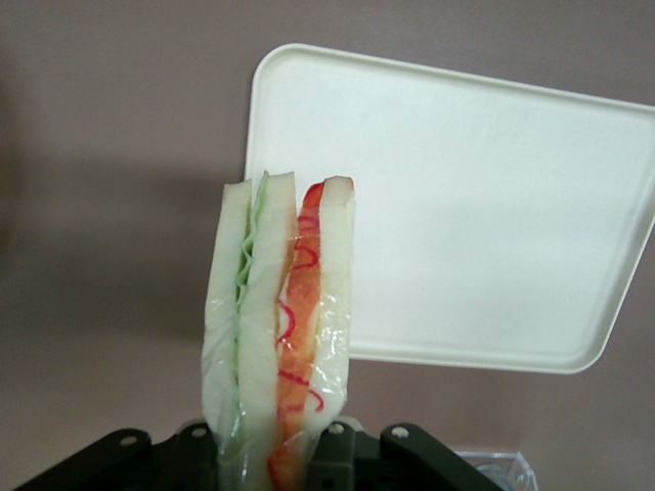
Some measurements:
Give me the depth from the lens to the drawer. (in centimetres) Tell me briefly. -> I don't see the drawer anywhere in the frame.
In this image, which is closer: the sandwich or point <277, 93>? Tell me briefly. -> The sandwich is in front.
